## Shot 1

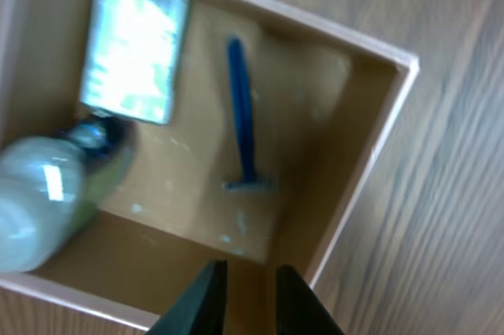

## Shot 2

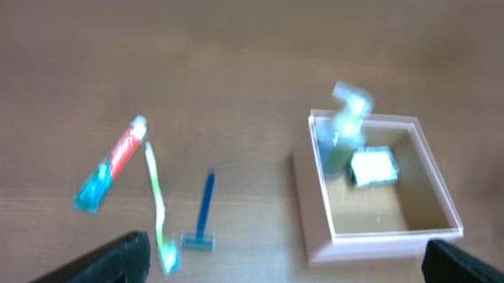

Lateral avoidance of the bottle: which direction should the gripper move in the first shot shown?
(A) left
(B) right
B
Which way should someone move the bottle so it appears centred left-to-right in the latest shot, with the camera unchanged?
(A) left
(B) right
A
